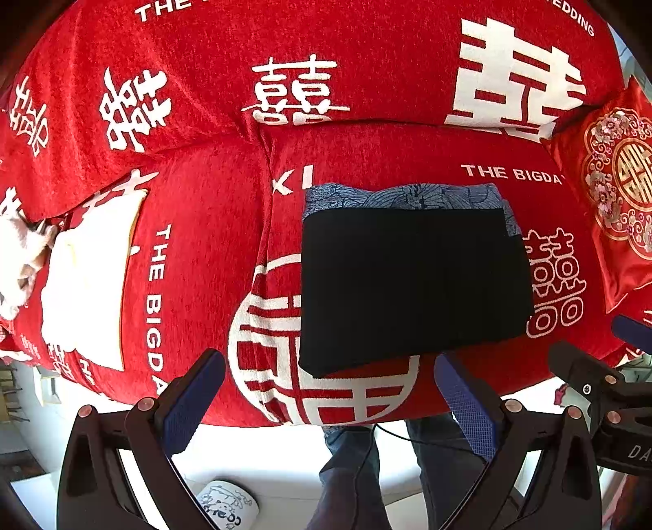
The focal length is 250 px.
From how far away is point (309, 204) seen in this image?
27.1 cm

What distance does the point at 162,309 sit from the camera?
0.34 m

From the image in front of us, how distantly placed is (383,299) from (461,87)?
39.4cm

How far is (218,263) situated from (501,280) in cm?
38.6

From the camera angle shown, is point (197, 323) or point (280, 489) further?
point (280, 489)

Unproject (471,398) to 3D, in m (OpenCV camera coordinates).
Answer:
(0.053, 0.045, 0.075)

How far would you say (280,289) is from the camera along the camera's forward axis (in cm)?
34.8

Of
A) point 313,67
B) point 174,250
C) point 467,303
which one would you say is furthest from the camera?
point 174,250

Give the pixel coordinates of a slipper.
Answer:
[226,509]

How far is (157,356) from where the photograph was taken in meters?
0.32

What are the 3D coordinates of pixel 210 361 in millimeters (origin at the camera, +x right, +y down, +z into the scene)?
(-54, 37, 100)

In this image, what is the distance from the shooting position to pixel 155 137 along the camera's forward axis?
34.3 cm

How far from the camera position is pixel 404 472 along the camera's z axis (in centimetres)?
66.4

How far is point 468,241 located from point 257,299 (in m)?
0.29

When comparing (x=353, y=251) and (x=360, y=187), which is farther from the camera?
(x=360, y=187)

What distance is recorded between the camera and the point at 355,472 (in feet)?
1.22

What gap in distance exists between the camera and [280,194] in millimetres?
395

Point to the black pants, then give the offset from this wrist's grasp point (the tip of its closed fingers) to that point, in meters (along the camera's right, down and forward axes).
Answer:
(411, 285), offset (0.085, -0.027, 0.117)

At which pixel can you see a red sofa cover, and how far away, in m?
(203, 244), 0.364 m

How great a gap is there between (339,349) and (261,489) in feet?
2.90
